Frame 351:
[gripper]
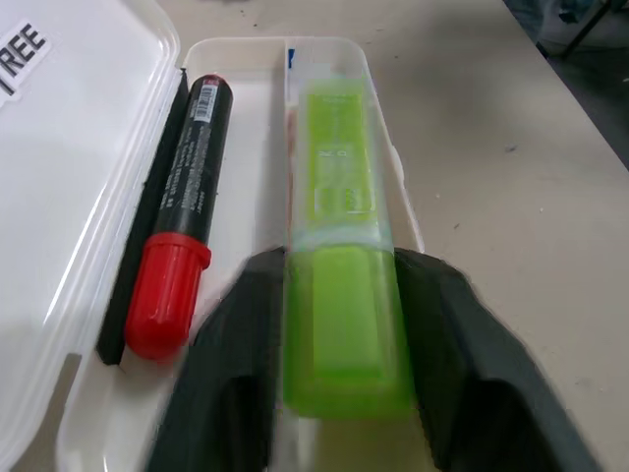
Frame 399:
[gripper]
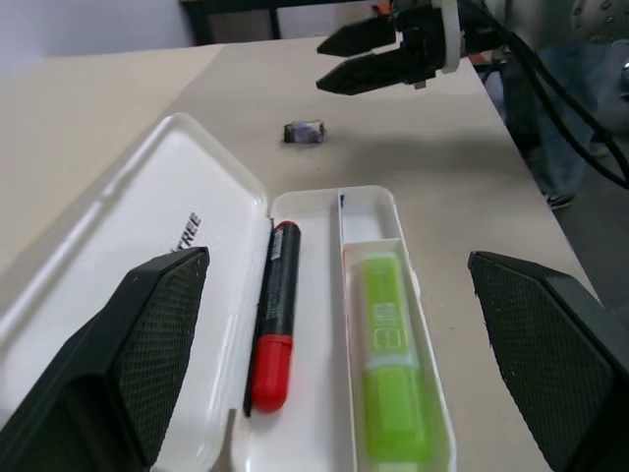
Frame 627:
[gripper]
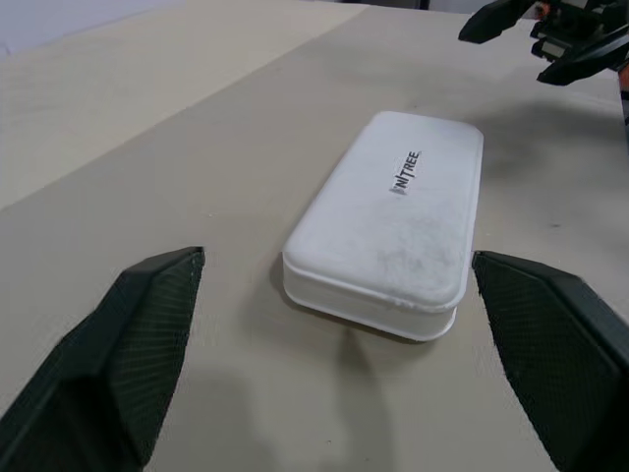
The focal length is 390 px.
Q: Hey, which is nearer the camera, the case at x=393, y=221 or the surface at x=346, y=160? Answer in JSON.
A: {"answer": "case at x=393, y=221"}
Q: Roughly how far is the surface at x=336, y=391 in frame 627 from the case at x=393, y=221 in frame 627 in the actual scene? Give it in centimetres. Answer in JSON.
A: {"answer_cm": 8.5}
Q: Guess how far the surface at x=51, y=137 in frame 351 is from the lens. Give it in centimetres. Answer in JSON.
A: {"answer_cm": 10.7}
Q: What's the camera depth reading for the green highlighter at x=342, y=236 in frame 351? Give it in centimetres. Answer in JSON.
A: {"answer_cm": 9.6}
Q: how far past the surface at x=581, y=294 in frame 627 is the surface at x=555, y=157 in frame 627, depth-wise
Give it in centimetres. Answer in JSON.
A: {"answer_cm": 23.0}
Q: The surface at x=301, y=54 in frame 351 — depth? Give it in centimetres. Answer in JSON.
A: {"answer_cm": 19.9}
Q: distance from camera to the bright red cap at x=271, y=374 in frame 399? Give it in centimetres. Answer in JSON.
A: {"answer_cm": 17.2}
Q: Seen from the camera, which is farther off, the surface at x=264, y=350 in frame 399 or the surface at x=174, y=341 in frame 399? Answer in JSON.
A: {"answer": "surface at x=264, y=350 in frame 399"}
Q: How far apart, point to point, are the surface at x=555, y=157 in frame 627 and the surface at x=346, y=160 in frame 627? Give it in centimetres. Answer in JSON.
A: {"answer_cm": 17.5}
